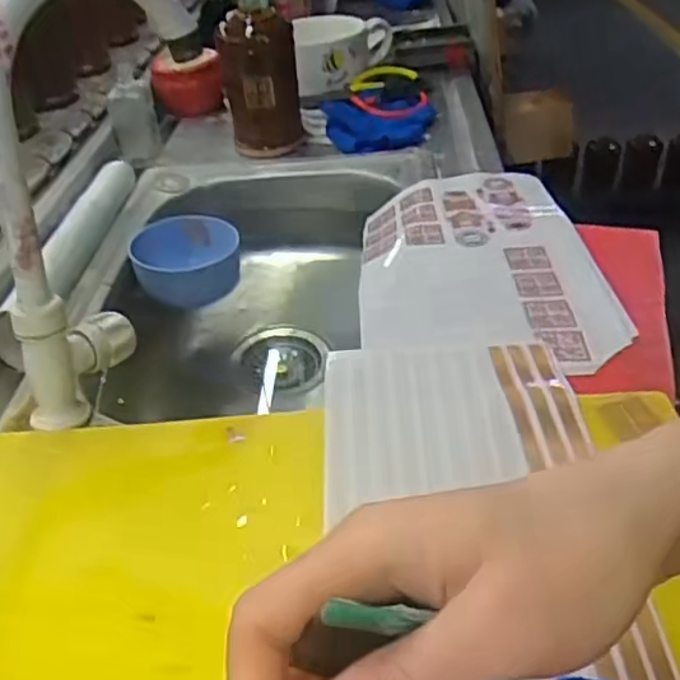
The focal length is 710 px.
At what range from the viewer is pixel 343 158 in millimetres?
856

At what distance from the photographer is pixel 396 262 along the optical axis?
25.10 inches

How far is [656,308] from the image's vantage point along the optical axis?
1.853 ft

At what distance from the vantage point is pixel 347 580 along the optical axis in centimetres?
20.1

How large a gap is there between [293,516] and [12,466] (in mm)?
200

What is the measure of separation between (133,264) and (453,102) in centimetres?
57.1

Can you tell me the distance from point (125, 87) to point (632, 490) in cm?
80.4

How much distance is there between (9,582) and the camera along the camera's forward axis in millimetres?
401

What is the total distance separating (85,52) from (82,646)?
3.448 ft

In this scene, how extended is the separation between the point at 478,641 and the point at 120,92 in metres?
0.82

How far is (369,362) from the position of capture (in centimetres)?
53.7

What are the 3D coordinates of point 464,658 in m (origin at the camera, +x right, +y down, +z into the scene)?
(0.031, 0.080, 0.182)

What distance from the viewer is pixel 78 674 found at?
360mm

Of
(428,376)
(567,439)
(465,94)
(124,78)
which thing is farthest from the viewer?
(465,94)

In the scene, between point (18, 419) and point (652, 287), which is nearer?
point (18, 419)

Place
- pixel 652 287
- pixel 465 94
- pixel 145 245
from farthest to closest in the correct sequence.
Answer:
pixel 465 94 > pixel 145 245 > pixel 652 287

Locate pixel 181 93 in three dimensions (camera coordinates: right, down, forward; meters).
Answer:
(-0.224, -0.348, 0.995)

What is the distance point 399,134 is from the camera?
902mm

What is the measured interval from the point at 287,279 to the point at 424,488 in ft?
1.02

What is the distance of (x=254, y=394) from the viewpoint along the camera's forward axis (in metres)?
0.70

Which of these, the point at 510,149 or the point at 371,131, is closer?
the point at 371,131

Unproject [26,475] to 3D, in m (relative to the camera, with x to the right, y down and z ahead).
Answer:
(-0.206, 0.089, 0.466)

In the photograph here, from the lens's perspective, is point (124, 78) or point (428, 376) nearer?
point (428, 376)
